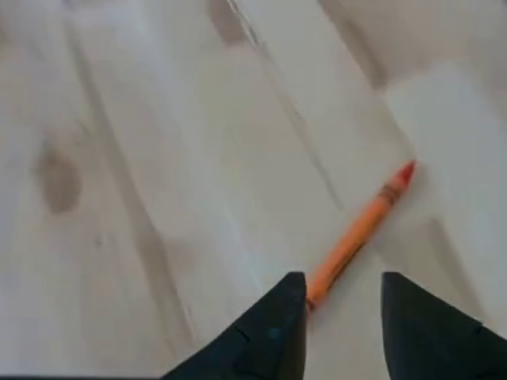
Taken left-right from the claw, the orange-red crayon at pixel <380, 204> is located 2.2 cm to the right.
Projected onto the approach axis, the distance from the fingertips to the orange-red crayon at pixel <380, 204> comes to 8.8 cm.
